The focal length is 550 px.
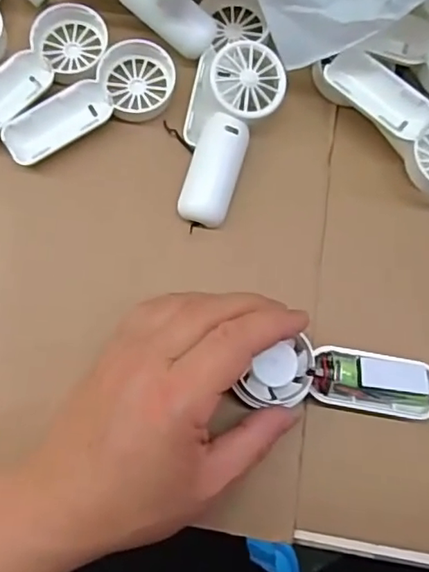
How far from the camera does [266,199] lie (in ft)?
1.100

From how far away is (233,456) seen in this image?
0.272 metres

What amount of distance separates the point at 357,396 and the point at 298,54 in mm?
197

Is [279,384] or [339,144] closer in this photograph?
[279,384]

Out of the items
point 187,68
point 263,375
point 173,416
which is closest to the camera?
point 173,416

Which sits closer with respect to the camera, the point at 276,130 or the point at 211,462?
the point at 211,462

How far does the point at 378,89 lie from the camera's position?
0.329 m

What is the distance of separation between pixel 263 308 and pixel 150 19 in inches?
7.44

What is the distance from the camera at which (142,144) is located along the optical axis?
0.335 meters

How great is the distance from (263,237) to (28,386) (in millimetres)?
161

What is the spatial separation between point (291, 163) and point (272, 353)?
121 mm

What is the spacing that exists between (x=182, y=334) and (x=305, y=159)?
0.488ft

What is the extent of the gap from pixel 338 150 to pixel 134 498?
0.765ft

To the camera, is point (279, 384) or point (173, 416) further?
point (279, 384)

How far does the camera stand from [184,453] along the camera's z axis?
0.818 feet

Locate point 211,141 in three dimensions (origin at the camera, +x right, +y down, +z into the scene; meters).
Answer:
(-0.002, -0.086, 0.320)

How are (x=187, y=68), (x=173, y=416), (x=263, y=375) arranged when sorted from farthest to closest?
(x=187, y=68), (x=263, y=375), (x=173, y=416)

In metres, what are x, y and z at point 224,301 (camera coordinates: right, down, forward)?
(0.005, 0.008, 0.277)

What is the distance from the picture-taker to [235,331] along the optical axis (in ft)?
0.846

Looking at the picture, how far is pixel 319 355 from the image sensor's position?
1.006 feet

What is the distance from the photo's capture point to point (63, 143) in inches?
12.60

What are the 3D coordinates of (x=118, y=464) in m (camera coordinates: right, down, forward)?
(-0.042, 0.077, 0.243)

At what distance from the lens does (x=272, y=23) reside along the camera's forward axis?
1.028 feet
